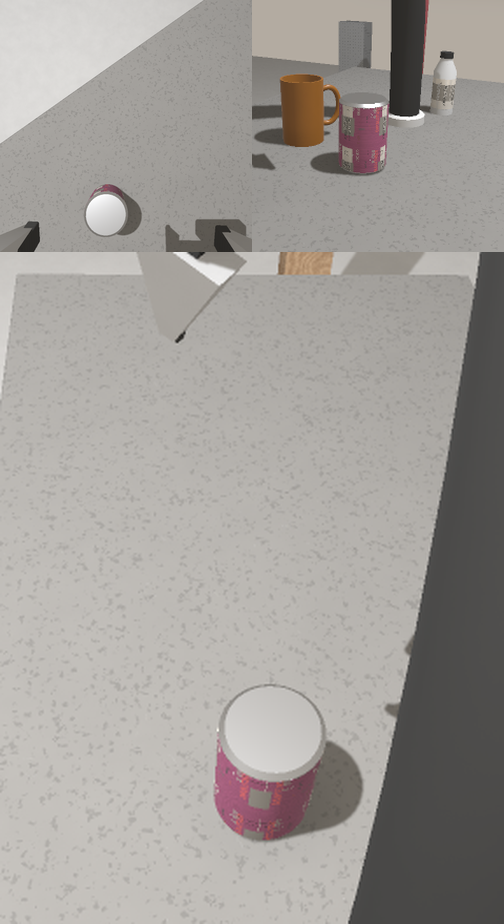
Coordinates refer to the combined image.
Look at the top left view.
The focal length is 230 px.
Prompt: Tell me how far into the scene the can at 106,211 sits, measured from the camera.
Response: 39.0 cm

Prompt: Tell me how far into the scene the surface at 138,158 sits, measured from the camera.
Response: 51.3 cm

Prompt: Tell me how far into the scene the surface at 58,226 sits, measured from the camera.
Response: 48.7 cm

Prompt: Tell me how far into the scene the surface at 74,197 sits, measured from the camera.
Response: 49.6 cm

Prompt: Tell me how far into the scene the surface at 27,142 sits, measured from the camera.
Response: 50.5 cm

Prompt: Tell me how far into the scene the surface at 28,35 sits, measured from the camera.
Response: 130.4 cm

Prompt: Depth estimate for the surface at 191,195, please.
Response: 50.9 cm

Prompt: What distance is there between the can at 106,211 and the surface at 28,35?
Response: 123.3 cm

